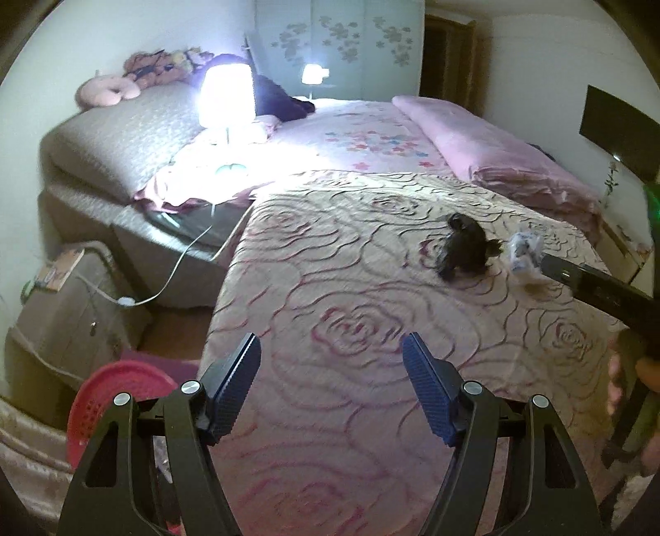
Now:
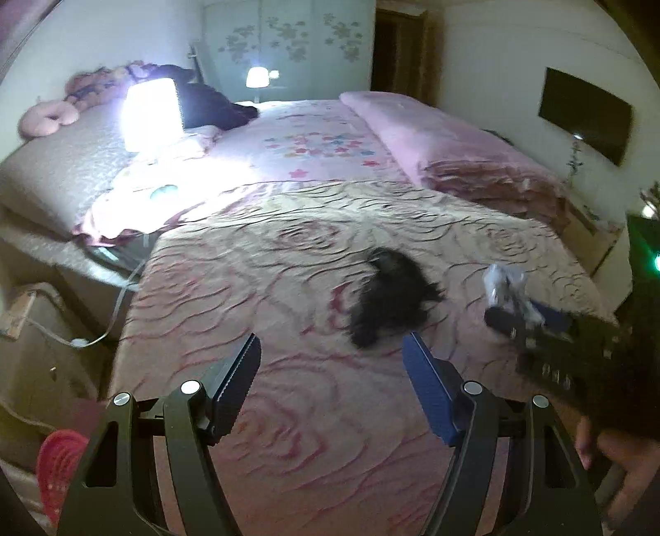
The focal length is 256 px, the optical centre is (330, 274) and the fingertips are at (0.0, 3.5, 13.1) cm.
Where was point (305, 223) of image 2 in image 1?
[392, 196]
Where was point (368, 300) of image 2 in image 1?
[449, 249]
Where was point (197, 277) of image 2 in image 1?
[309, 222]
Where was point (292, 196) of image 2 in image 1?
[373, 178]
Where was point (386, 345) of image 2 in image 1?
[461, 283]
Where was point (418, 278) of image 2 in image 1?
[485, 235]
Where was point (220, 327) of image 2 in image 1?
[335, 257]
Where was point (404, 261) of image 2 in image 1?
[475, 224]
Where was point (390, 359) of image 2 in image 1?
[465, 292]
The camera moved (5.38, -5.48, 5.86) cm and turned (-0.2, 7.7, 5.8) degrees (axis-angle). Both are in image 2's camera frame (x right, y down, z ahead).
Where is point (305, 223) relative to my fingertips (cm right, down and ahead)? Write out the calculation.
In image 1: (392, 196)
Lens distortion: too large to triangulate
Estimated depth ≈ 26.9 cm
Right of the camera = (x − centre x) × depth ÷ focal length = (305 − 330) × 26.9 ÷ 256 = -2.6 cm
Down from the camera = (y − centre y) × depth ÷ focal length = (223 − 274) × 26.9 ÷ 256 = -5.4 cm
From the fingertips = (right, down, depth) − fingertips = (-2.6, -5.4, 26.9) − (0.0, 3.5, 13.1) = (-2.6, -8.9, 13.8) cm
Would closing now pinch that exact spot? no
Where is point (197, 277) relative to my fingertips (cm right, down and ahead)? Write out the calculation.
In image 1: (309, 222)
Lens distortion: too large to triangulate
Estimated depth ≈ 20.7 cm
Right of the camera ≈ -11.8 cm
Down from the camera ≈ 0.2 cm
From the fingertips = (right, down, depth) − fingertips = (-11.8, 0.2, 20.7) − (0.0, 3.5, 13.1) = (-11.8, -3.3, 7.6) cm
Would closing now pinch that exact spot? no
